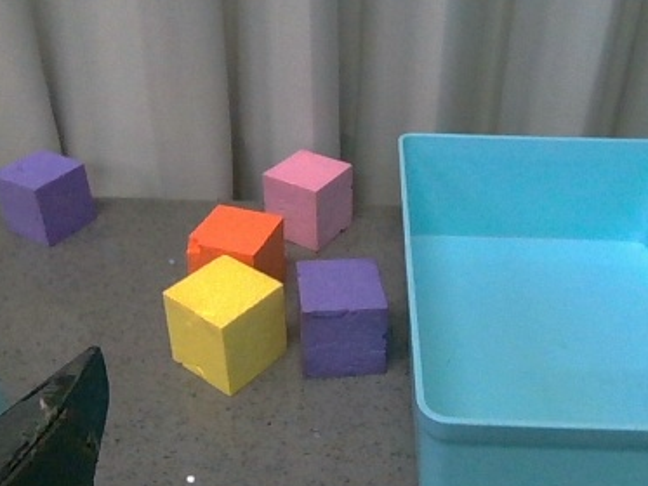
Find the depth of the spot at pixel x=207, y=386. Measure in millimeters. 485 mm
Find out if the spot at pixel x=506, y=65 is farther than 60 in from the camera no
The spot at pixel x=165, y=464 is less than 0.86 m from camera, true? yes
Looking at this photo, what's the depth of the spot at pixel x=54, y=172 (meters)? 0.622 m
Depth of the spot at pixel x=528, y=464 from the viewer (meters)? 0.340 m
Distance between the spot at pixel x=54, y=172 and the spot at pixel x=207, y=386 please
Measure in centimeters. 26.9 cm
